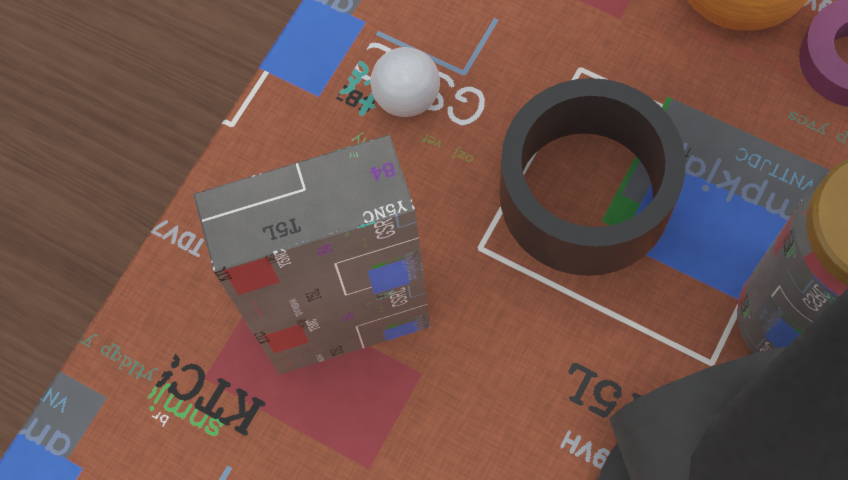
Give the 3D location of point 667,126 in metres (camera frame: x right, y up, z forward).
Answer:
(0.130, 0.061, 0.645)

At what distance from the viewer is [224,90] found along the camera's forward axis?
1.77 metres

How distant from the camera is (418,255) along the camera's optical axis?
55.0 cm

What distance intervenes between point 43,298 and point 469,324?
1.15 meters

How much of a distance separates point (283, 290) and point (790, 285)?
23.1 cm

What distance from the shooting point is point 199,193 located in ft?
1.65

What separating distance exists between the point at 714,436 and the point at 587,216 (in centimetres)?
24.6

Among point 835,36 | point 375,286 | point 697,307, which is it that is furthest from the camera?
point 835,36

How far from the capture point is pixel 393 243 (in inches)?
20.69

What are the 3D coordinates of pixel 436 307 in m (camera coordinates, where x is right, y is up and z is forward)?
(0.007, -0.037, 0.666)

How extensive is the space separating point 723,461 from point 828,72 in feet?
1.08

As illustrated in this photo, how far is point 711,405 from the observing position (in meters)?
0.49

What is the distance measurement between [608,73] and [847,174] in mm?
218

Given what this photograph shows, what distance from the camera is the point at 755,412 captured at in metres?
0.40

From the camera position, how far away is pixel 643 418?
20.06 inches

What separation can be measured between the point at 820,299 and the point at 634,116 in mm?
165

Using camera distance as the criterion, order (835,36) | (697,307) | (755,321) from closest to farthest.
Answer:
(755,321)
(697,307)
(835,36)

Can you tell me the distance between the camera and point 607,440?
637 mm

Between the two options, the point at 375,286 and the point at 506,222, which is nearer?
the point at 375,286

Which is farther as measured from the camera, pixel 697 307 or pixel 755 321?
pixel 697 307

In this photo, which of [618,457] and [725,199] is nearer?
[618,457]

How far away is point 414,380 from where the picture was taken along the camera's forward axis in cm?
65.2

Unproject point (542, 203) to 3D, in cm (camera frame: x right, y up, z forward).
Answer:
(6.7, 2.1, 68.5)
